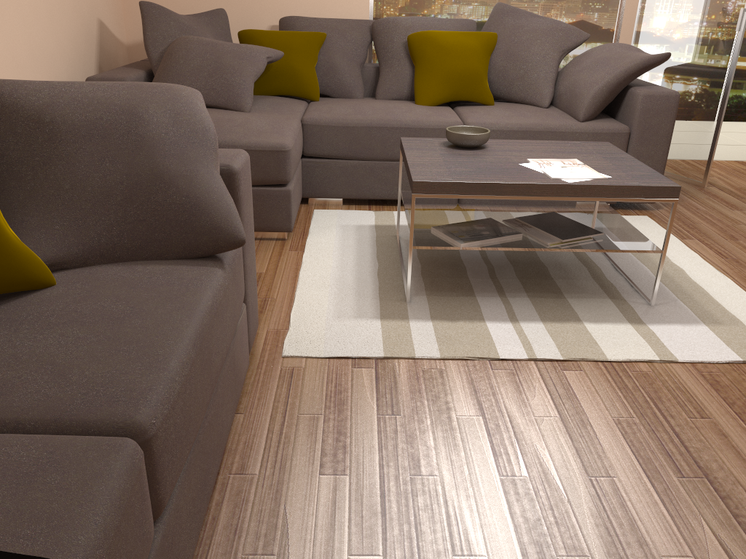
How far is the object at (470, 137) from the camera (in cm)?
323.7
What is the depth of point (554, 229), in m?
2.999
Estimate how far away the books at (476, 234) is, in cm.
292.8
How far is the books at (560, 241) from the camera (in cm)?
298.4
